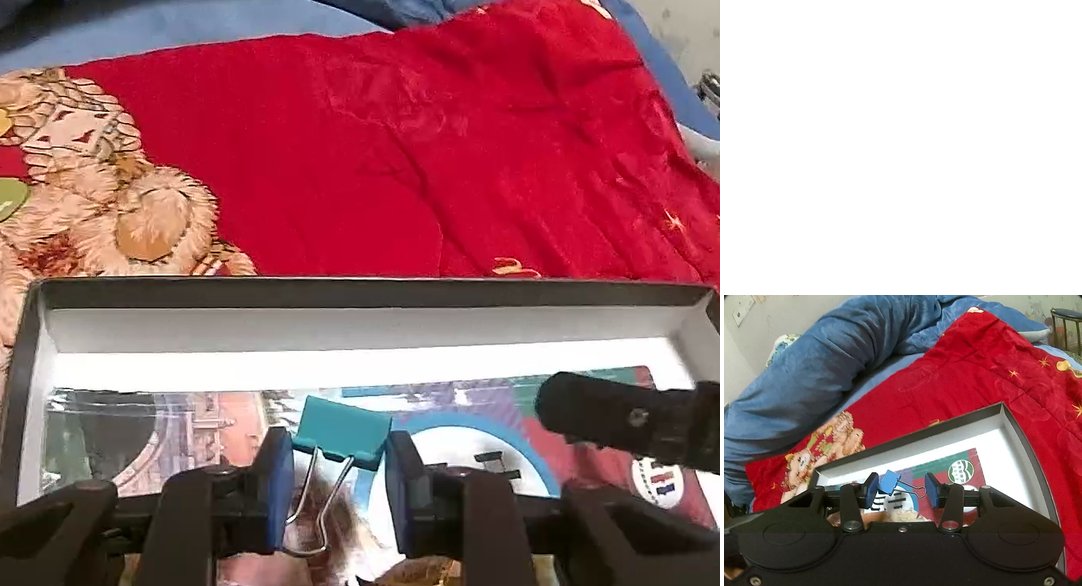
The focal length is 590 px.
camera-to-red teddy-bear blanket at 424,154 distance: 0.36 m
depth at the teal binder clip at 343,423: 0.15 m
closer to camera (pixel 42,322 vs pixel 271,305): pixel 42,322
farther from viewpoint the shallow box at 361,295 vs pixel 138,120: pixel 138,120
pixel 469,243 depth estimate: 0.31 m
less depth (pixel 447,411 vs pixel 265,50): pixel 447,411
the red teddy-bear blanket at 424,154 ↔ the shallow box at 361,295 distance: 0.17 m
